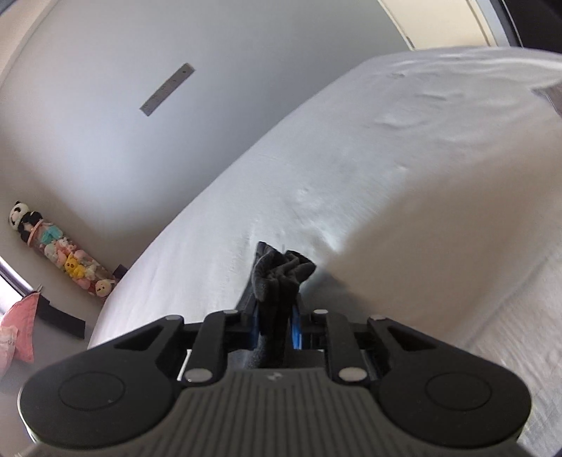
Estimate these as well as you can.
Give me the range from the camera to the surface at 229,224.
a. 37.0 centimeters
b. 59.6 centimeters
b
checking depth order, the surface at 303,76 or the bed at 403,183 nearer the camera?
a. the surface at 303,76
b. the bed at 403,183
b
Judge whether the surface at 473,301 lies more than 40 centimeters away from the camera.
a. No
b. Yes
a
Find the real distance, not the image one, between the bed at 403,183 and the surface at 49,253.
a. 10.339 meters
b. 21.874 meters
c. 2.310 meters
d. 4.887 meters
c
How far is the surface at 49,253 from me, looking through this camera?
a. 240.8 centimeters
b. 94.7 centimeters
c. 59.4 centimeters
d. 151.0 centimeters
d
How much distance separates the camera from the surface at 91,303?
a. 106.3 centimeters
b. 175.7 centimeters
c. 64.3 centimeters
b
